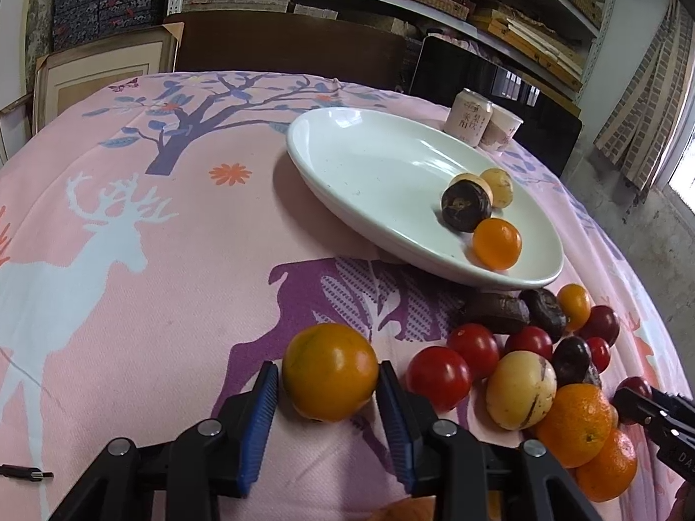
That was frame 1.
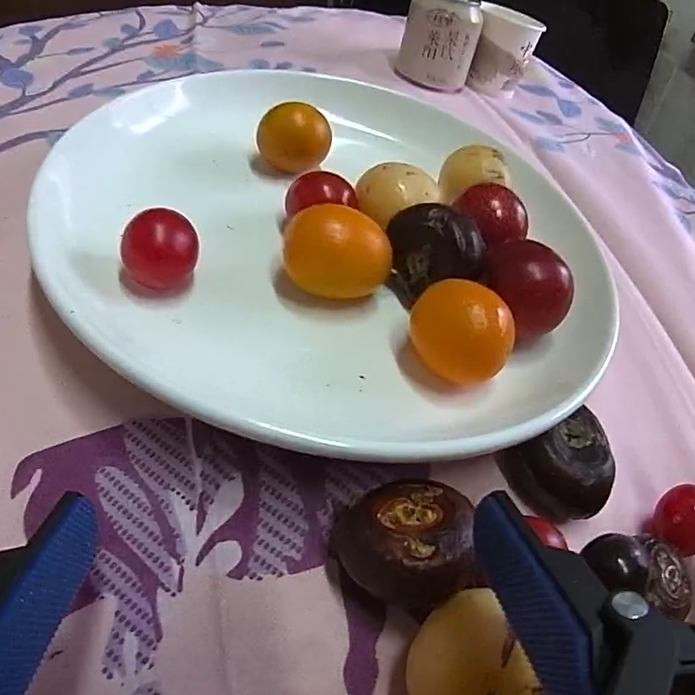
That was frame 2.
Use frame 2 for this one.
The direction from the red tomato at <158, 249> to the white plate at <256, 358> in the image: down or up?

down

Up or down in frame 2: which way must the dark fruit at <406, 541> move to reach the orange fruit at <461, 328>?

up

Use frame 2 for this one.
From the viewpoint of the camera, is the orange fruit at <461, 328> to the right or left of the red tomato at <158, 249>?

right

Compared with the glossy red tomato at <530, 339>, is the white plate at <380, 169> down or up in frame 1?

up

